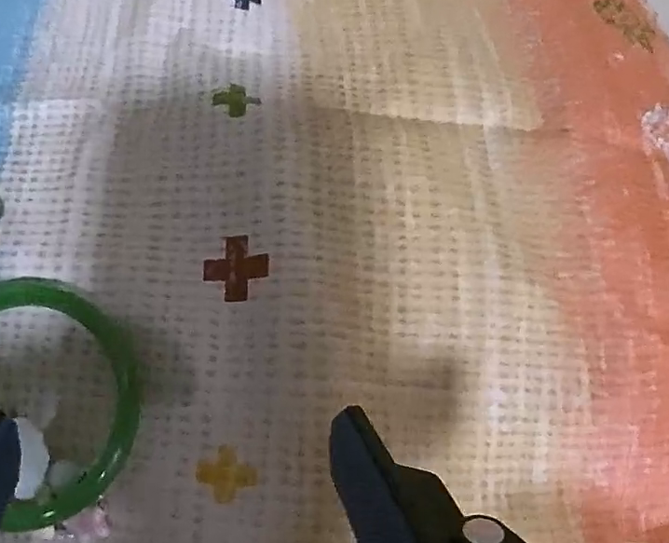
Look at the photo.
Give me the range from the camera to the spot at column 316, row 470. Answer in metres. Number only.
0.149

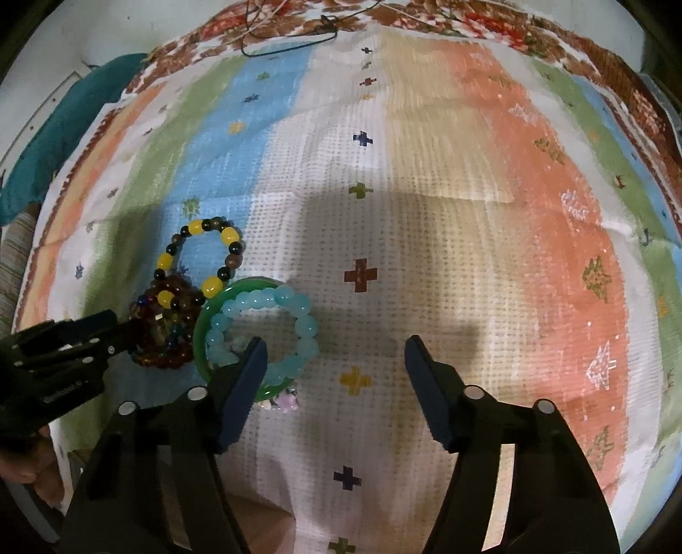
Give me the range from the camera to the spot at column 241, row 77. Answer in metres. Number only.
0.281

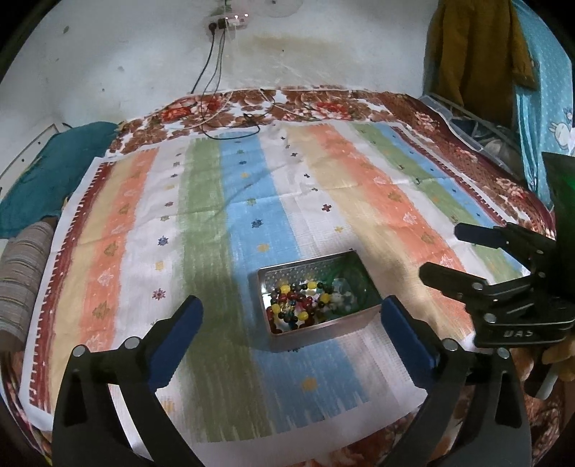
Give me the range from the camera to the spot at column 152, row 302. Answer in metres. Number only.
0.283

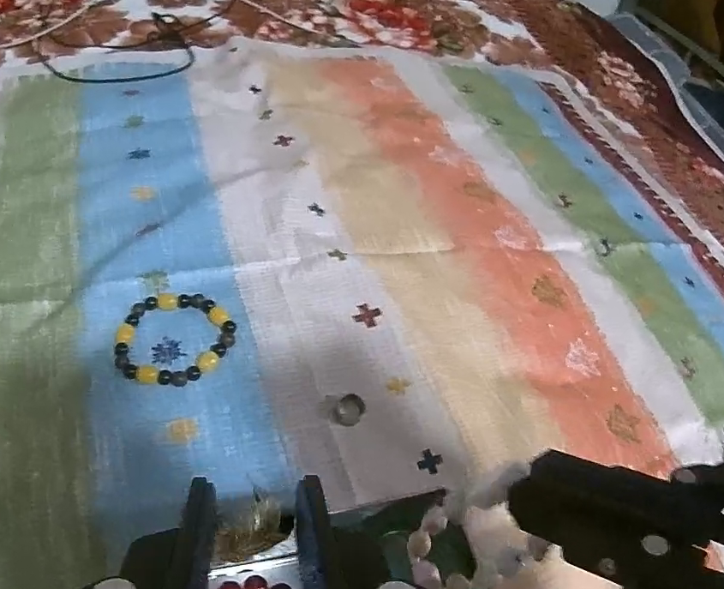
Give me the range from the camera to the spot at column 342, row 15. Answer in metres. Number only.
0.775

